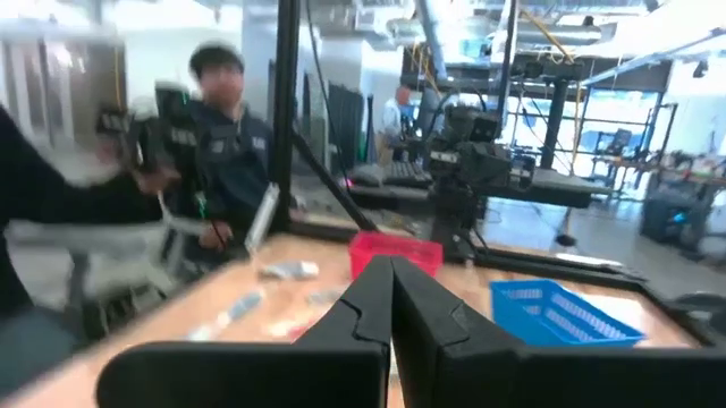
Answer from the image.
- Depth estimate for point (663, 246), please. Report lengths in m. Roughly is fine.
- 3.95 m, roughly.
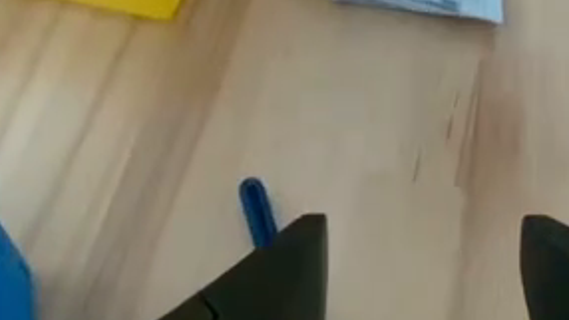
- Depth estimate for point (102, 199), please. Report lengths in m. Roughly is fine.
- 0.27 m, roughly.
